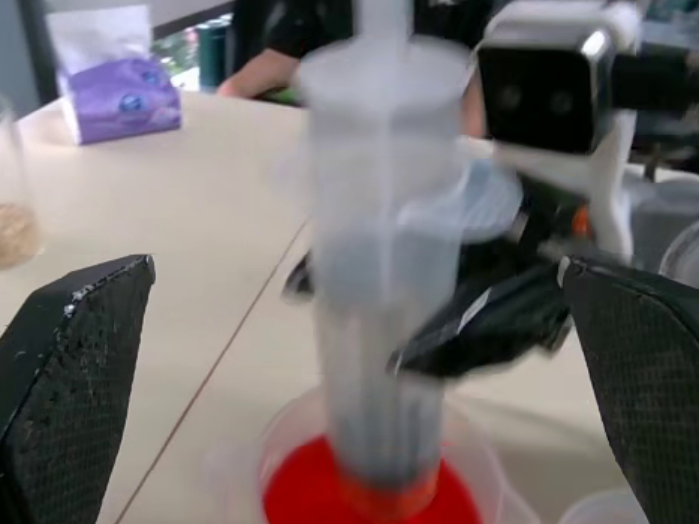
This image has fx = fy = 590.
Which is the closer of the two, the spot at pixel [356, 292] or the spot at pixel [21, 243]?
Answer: Closer: the spot at pixel [356, 292]
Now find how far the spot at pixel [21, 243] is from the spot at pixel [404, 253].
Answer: Estimated: 0.41 metres.
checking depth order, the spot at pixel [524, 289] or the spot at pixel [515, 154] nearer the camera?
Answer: The spot at pixel [524, 289] is nearer the lens.
